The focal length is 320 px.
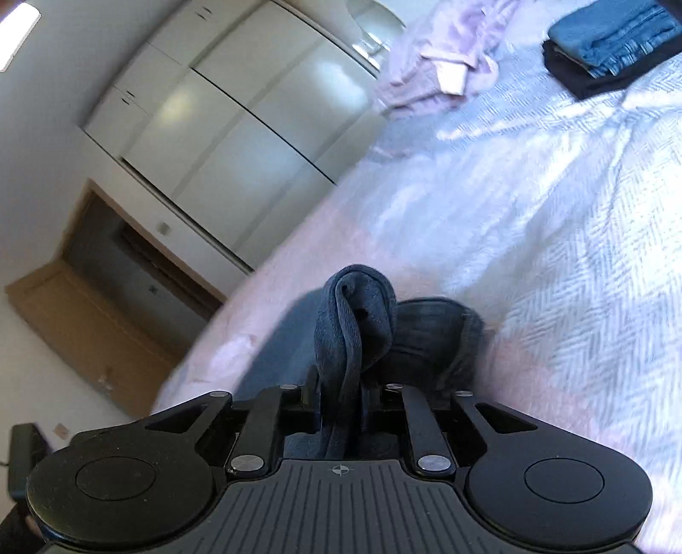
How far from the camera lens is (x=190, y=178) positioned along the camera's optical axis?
82.51 inches

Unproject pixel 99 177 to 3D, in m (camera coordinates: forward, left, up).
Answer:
(1.901, 2.022, 0.982)

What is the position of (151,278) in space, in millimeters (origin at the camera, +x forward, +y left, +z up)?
(3239, 2279, 219)

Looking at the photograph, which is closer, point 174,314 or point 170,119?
point 170,119

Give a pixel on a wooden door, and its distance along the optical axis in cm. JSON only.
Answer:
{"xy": [85, 324], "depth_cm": 194.2}

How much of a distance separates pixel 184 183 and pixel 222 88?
79.5 cm

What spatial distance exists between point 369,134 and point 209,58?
56.37 inches

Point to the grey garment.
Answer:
(354, 319)

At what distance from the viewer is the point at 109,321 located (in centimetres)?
218.5

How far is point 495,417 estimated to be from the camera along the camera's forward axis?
0.075 metres

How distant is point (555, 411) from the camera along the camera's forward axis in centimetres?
11.7

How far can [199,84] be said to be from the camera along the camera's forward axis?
1.853 m

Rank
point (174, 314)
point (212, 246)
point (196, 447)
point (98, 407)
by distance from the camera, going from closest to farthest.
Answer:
1. point (196, 447)
2. point (98, 407)
3. point (212, 246)
4. point (174, 314)

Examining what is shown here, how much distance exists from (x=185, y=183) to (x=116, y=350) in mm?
1447

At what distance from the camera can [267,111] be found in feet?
6.548

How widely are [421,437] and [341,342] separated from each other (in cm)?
5.2

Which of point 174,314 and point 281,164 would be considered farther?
point 174,314

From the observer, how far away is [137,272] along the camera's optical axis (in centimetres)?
317.5

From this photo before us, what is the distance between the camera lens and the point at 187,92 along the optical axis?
185.8 centimetres
